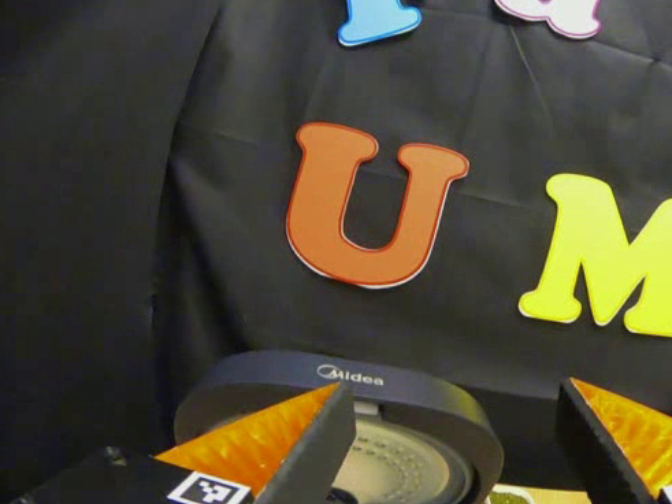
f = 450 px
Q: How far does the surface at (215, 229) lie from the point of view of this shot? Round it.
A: Relative to the camera, the surface at (215, 229) sits at a depth of 0.80 meters.
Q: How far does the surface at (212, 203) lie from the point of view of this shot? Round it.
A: Relative to the camera, the surface at (212, 203) sits at a depth of 0.81 meters.
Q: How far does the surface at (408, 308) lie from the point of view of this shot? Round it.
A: Relative to the camera, the surface at (408, 308) sits at a depth of 0.71 meters.
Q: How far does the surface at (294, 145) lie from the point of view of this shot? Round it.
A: Relative to the camera, the surface at (294, 145) sits at a depth of 0.77 meters.
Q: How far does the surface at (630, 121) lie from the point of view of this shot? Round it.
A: Relative to the camera, the surface at (630, 121) sits at a depth of 0.58 meters.
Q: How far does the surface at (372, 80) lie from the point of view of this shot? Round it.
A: Relative to the camera, the surface at (372, 80) sits at a depth of 0.73 meters.
